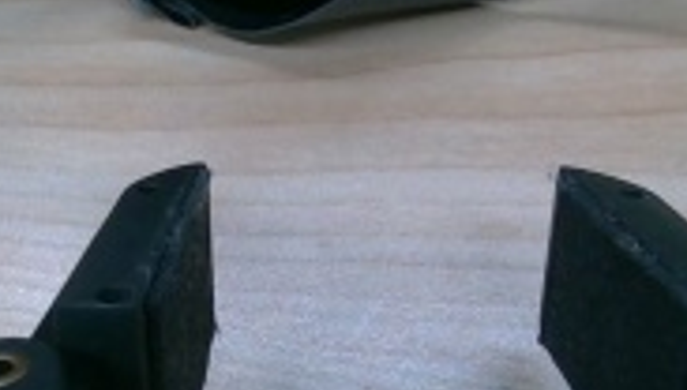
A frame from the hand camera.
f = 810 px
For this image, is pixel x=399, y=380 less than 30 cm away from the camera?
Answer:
yes
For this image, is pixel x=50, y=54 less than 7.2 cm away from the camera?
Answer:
no
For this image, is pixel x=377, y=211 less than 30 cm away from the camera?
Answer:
yes
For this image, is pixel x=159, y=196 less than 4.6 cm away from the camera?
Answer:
no
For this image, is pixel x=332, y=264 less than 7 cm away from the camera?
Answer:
no
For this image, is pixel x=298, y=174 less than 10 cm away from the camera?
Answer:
no
